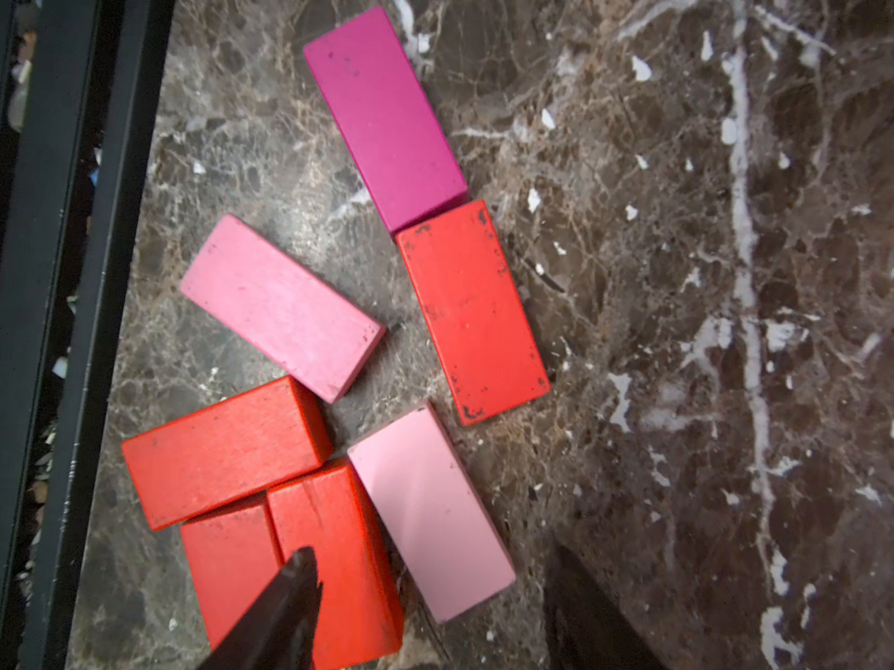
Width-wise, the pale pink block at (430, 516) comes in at 3.0 cm.
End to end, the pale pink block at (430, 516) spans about 6.1 cm.
